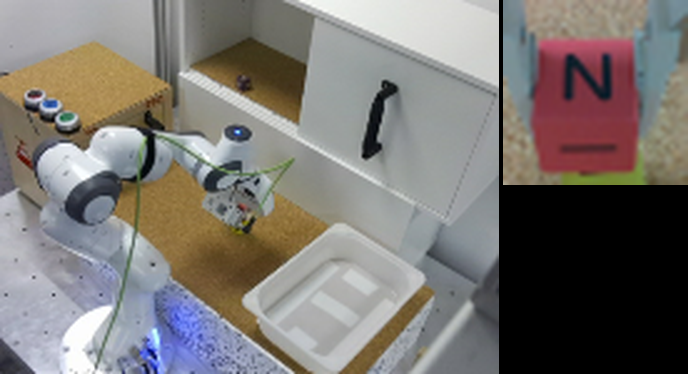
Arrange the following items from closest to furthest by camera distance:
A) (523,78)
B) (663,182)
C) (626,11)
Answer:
(523,78)
(663,182)
(626,11)

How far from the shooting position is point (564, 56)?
178mm

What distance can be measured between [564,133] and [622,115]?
0.02 meters

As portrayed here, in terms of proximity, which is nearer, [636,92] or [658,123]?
[636,92]

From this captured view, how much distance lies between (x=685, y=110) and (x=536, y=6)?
0.458 ft

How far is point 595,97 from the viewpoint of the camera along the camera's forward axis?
0.551 ft

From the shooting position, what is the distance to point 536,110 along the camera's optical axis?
0.17m

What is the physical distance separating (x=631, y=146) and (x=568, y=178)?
34 mm

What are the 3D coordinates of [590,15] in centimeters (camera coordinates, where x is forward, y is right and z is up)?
(32.9, -0.3, 5.3)

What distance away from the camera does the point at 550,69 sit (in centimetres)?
17.5

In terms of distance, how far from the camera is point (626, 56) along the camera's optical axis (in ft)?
0.58

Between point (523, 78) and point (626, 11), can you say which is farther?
point (626, 11)

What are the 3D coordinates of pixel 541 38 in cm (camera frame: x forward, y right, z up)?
(31.6, -3.6, 3.6)

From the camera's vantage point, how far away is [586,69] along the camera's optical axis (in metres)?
0.17

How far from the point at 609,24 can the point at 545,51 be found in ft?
0.48

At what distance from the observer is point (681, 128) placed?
0.839 ft

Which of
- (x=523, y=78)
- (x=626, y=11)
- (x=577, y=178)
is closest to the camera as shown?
(x=523, y=78)

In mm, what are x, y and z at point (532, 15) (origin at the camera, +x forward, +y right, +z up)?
(334, -44, 53)

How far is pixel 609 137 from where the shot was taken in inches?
6.74

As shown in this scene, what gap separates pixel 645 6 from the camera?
1.107 ft

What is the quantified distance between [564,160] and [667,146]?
0.270 ft

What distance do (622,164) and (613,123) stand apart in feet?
0.09
